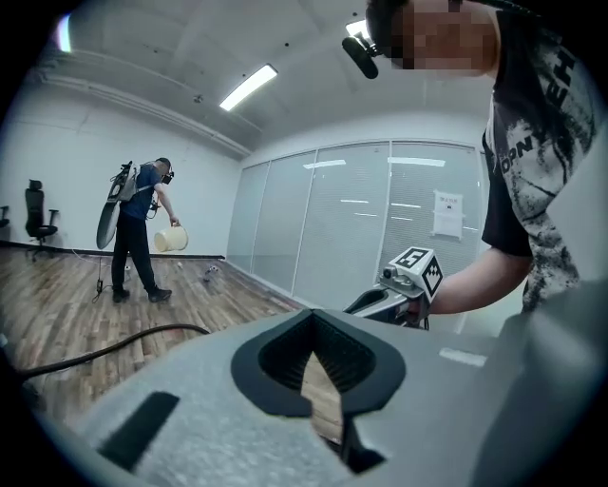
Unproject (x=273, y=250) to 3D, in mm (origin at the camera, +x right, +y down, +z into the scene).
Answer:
(-584, 92, 2369)

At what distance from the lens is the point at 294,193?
2.20 m

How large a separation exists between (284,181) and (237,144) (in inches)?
63.78

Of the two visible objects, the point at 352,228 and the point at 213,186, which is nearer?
the point at 352,228

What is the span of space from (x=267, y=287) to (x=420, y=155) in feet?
9.30

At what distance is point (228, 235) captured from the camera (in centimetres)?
320.3

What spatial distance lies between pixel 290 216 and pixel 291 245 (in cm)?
46.3

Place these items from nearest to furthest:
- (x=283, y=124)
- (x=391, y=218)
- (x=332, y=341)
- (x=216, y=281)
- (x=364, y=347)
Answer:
(x=364, y=347)
(x=332, y=341)
(x=391, y=218)
(x=216, y=281)
(x=283, y=124)

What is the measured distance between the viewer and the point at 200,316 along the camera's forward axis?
1.16m

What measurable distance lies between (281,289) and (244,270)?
1.08m

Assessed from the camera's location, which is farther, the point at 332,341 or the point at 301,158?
the point at 301,158

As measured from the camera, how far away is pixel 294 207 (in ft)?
7.17

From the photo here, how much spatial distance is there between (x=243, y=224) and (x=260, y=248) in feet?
2.61

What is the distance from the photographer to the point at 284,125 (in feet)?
7.98

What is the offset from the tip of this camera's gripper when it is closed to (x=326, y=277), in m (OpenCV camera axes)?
(0.229, 0.364, 1.728)

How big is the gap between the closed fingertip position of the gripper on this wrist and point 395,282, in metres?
0.18

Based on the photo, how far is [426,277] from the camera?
0.20 meters

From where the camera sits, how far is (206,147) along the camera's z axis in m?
2.33

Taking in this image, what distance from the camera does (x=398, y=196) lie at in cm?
143.1

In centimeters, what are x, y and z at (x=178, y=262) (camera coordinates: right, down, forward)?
(-237.2, 32.6, 210.4)

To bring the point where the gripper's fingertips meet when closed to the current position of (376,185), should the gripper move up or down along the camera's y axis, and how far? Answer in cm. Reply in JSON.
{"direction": "up", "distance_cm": 76.2}

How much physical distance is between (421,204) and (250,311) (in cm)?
225.6

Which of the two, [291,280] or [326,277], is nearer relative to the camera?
[326,277]

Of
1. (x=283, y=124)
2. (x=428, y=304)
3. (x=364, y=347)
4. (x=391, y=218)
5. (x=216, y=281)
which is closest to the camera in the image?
(x=364, y=347)

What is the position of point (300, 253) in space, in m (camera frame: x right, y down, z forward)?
(-0.107, 0.121, 2.074)

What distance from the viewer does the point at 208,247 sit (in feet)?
9.45

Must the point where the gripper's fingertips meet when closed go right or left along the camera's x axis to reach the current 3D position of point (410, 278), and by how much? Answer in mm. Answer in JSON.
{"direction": "right", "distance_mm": 161}
